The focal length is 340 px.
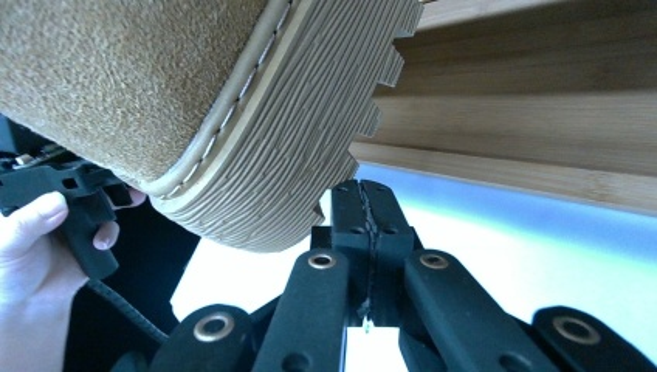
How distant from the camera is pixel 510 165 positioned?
244mm

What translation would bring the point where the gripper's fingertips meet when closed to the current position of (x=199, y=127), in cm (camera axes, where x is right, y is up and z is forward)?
(-5.4, 2.7, 0.5)

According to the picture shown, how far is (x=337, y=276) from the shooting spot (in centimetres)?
6.8

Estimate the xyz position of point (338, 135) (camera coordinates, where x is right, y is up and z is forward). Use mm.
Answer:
(4, 20, 132)

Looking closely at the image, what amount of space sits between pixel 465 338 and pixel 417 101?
1.031 ft

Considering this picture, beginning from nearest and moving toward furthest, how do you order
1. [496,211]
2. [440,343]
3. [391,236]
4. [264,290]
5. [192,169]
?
[440,343], [391,236], [192,169], [496,211], [264,290]

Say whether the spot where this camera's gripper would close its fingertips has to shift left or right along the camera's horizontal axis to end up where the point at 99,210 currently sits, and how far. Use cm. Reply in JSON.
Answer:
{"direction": "left", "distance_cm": 19.0}

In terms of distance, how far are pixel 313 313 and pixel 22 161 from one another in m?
0.28

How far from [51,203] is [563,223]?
0.33 m

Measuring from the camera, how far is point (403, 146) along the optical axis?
328mm

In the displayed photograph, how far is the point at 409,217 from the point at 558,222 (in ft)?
0.37

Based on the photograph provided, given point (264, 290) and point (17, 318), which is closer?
point (17, 318)

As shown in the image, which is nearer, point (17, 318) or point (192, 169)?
point (192, 169)

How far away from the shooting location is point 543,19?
0.918ft

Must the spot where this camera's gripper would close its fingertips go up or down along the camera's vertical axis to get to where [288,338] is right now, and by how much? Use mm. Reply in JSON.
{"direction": "down", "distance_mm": 18}

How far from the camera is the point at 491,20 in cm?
31.5

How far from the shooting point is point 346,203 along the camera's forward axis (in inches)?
3.87

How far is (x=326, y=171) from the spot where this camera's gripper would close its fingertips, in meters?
0.03

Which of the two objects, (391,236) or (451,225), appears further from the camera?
(451,225)

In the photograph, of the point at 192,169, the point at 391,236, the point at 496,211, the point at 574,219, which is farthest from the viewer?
the point at 496,211

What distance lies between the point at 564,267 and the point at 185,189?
0.727 feet

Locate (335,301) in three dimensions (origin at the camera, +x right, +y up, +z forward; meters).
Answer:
(0.001, -0.021, 0.061)

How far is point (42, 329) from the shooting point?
0.29 metres

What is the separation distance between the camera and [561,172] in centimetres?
21.9

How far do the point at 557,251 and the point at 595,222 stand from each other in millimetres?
28

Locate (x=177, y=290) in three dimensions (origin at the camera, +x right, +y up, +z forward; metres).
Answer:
(-0.244, -0.171, 0.545)

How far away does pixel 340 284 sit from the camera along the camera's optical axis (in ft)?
0.21
